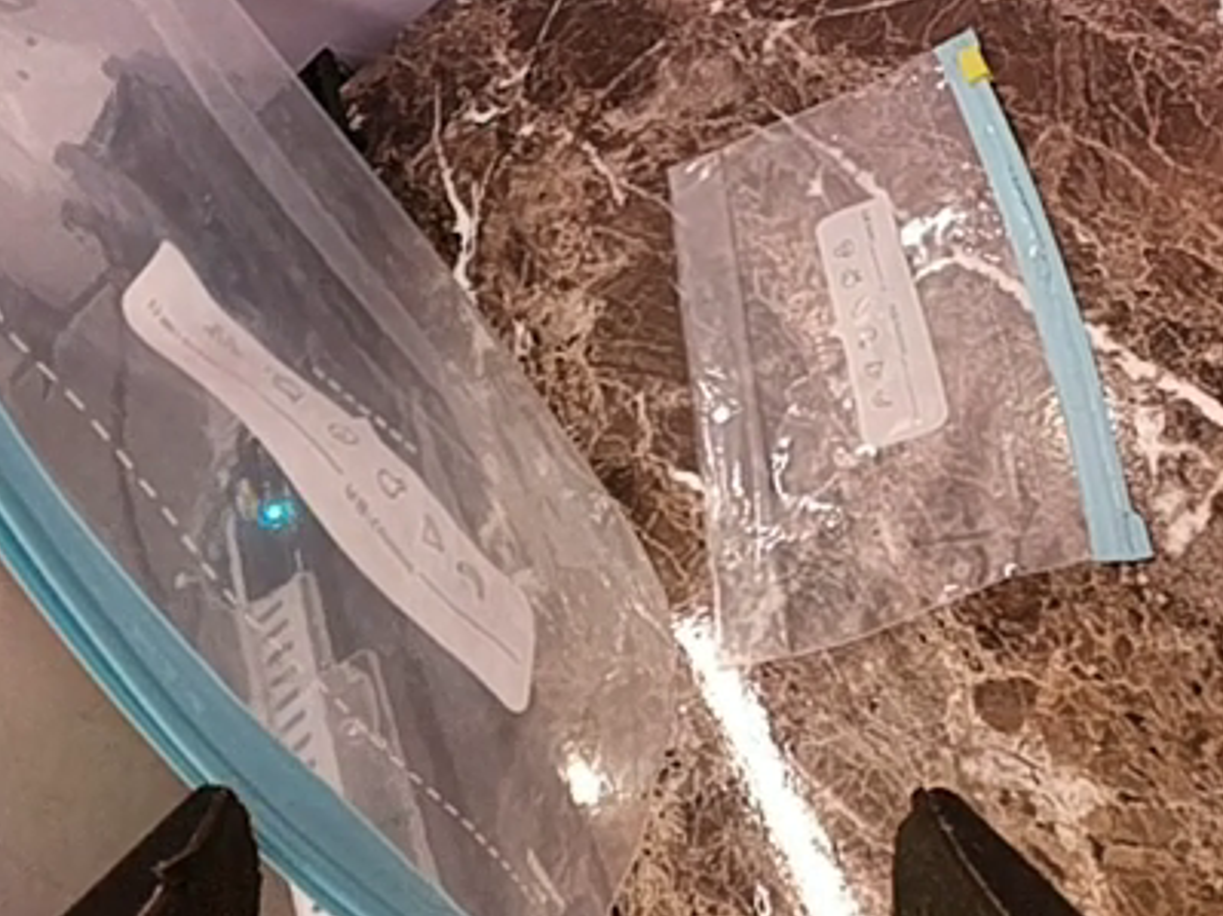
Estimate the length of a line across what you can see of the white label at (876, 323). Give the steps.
True size ≈ 2.8 cm
Edge pixels: (838, 333), (921, 312)
Apparent size = √((921 − 838)² + (333 − 312)²) = 86 px
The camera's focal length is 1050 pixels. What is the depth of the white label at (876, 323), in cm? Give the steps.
Depth = focal length × true size ÷ apparent size = 1050 × 2.8 ÷ 86 = 34.2 cm
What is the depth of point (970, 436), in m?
0.29
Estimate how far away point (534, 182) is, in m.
0.46
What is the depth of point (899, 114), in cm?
35.9
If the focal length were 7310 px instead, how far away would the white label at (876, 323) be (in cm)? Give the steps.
Depth = focal length × true size ÷ apparent size = 7310 × 2.8 ÷ 86 = 238.0 cm
